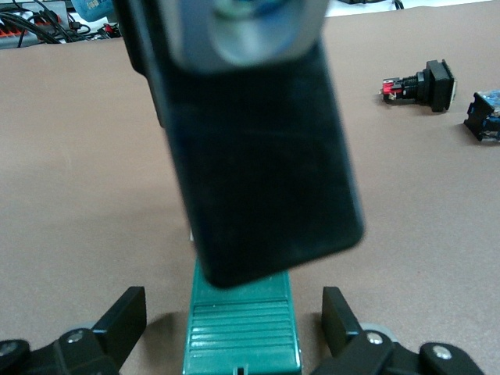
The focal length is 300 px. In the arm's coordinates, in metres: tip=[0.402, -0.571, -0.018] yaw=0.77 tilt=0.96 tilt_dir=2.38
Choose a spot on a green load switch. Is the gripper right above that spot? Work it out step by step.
Green load switch: pixel (242, 327)
Where the gripper would land: (233, 305)
Gap right in the picture ≈ 0.009 m
Gap up in the picture ≈ -0.031 m
Picture right, in the arm's axes = (cos(yaw), sin(yaw)) = (cos(0.77), sin(0.77)) = (0.718, 0.696)
Picture up, in the arm's axes = (-sin(yaw), cos(yaw)) = (-0.696, 0.718)
Move = gap right * picture right + gap up * picture up = 0.009 * (0.718, 0.696) + (-0.031) * (-0.696, 0.718) = (0.028, -0.016) m
New position = tip + move = (0.402, -0.571) + (0.028, -0.016) = (0.430, -0.587) m
Length of the move = sqrt(0.028^2 + (-0.016)^2) = 0.032 m
Lined up (within 0.02 m)? 0.032 >= 0.02, so no
